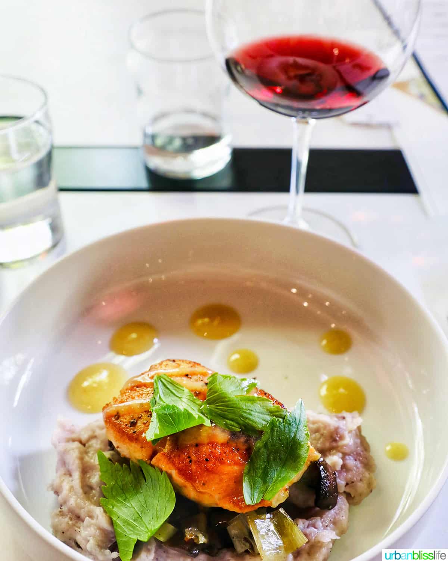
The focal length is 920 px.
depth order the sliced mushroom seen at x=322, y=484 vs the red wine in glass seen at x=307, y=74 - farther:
red wine in glass
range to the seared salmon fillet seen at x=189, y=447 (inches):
16.7
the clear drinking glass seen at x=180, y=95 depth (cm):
73.0
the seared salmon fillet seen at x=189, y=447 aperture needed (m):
0.056
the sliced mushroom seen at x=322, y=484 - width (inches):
0.5
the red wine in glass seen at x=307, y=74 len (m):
0.096
